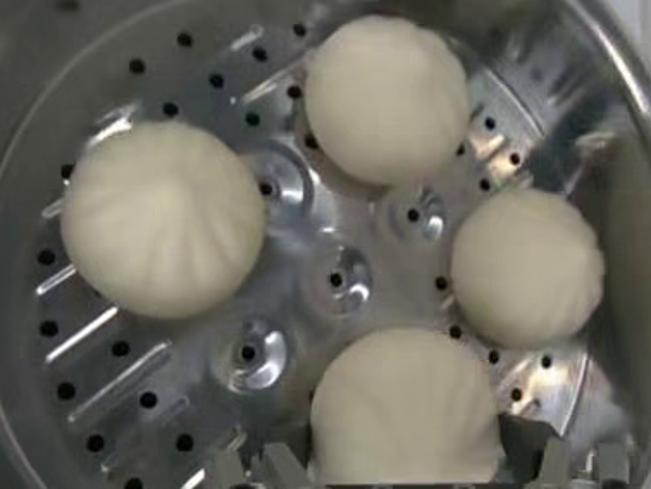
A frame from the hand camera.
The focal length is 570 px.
Need depth of the smooth cream-white baozi at (162, 212) from the camera.
=> ~7.7 in.
Would you mind estimating how wide the smooth cream-white baozi at (162, 212) is?
=> ~2.8 in.
